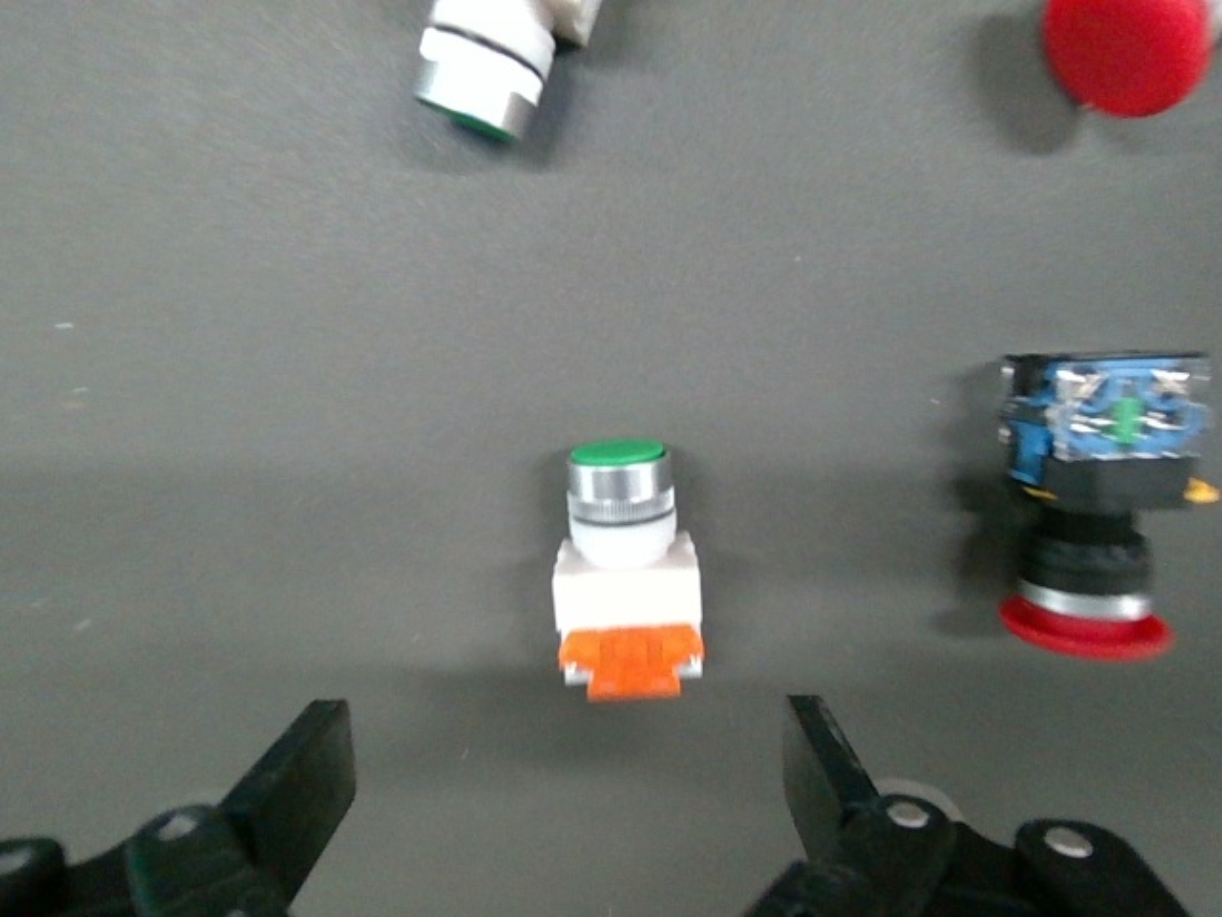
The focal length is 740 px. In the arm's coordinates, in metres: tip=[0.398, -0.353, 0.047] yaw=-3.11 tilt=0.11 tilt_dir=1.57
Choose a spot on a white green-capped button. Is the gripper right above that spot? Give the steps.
White green-capped button: at (625, 570)
Spot straight below the gripper: (576, 692)
Offset right in the picture: about 0.013 m
Offset up in the picture: about 0.032 m
Picture right, in the arm's axes = (cos(yaw), sin(yaw)) = (cos(-3.11), sin(-3.11)) = (-1.000, -0.032)
Picture up, in the arm's axes = (-sin(yaw), cos(yaw)) = (0.032, -1.000)
Move = offset right * picture right + offset up * picture up = 0.013 * (-1.000, -0.032) + 0.032 * (0.032, -1.000) = (-0.012, -0.032) m
New position = tip + move = (0.398, -0.353) + (-0.012, -0.032) = (0.386, -0.385) m
Length of the move = sqrt((-0.012)^2 + (-0.032)^2) = 0.034 m
Lined up (within 0.02 m)? 0.034 >= 0.02, so no
